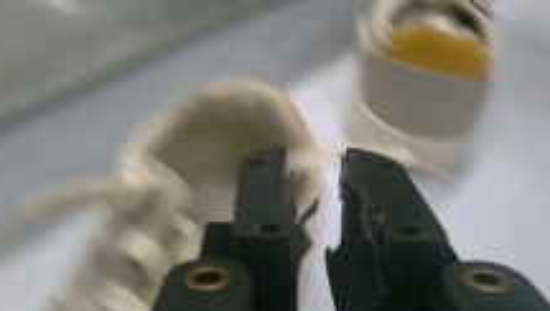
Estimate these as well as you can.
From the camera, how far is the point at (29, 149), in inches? 9.3 in
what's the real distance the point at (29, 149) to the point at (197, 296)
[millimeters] 192 mm
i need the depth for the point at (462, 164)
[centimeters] 28.4 cm
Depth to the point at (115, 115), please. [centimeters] 26.1 cm
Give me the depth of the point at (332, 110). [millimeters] 295 mm
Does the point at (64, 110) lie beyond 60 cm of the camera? No
